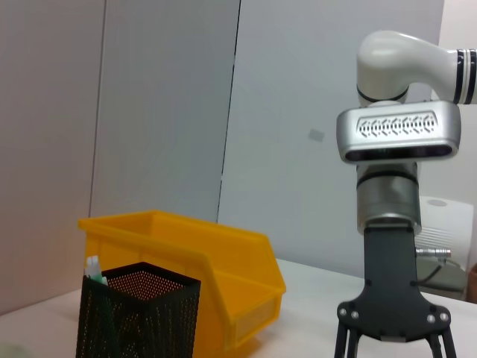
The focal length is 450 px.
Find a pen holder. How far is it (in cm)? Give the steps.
Pixel: (141, 316)
Edges: (80, 310), (197, 310)
Size in pixels = 197 - 80 = 117 px
Real size ≈ 9.6 cm
Distance from the camera = focal length × real size / size in pixels = 450 × 9.6 / 117 = 36.9 cm
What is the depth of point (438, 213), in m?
2.704
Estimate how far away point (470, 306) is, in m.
0.758
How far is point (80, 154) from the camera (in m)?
0.617
